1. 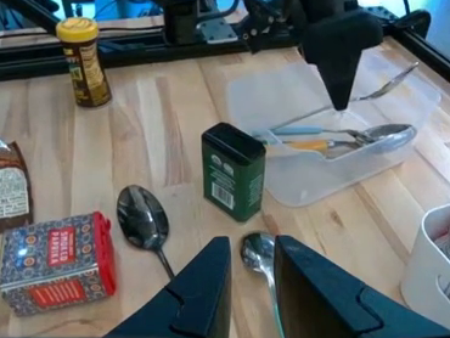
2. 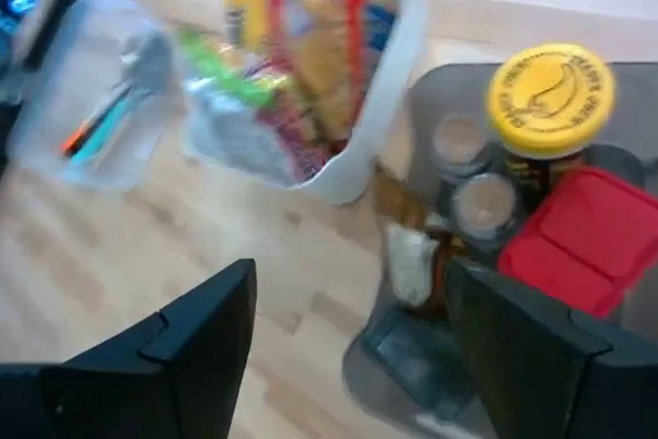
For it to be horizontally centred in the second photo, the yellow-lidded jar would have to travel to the left.
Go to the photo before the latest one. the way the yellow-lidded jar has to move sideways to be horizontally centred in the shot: right.
